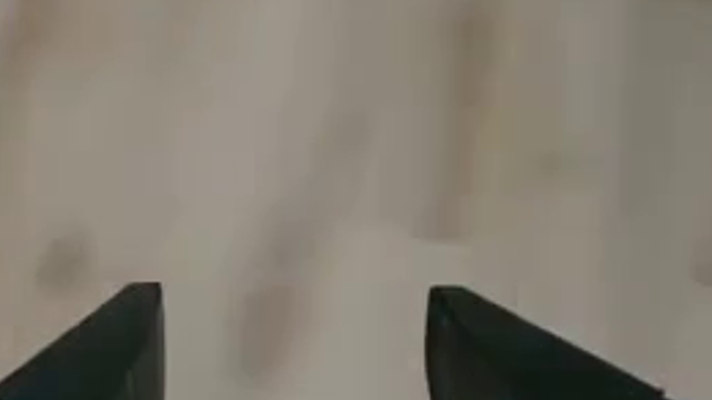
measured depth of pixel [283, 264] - 29 centimetres
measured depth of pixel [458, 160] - 33 centimetres
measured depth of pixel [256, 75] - 32 centimetres
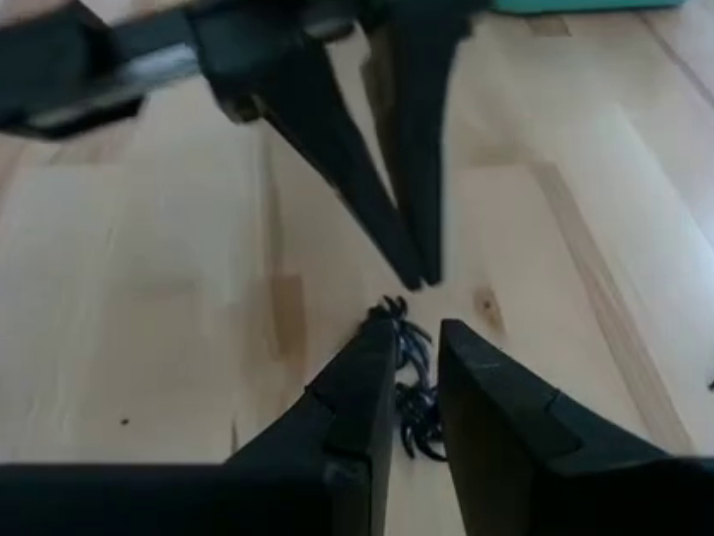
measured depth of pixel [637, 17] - 30 centimetres
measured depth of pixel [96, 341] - 18 centimetres
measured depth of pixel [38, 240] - 20 centimetres
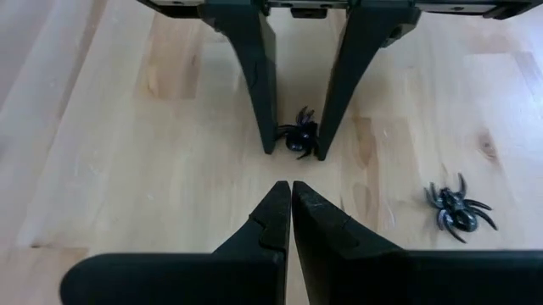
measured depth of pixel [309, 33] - 20 centimetres
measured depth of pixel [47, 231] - 15 centimetres
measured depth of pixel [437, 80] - 17 centimetres
